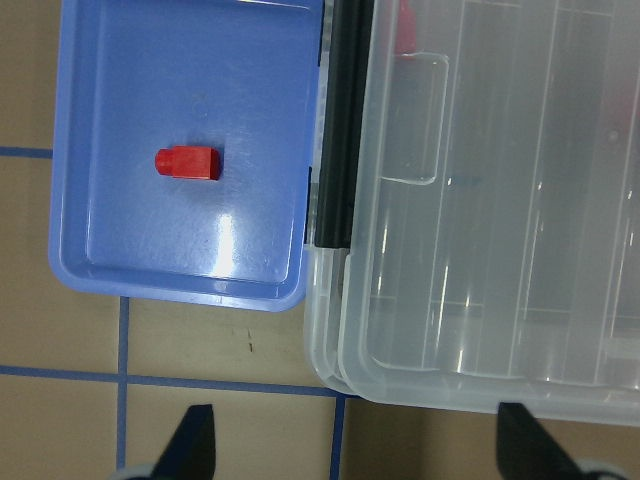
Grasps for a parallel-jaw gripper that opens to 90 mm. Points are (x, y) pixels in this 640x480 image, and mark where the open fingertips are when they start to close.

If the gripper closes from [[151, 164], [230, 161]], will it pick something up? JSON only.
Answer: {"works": true}

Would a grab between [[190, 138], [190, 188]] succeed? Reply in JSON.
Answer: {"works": true}

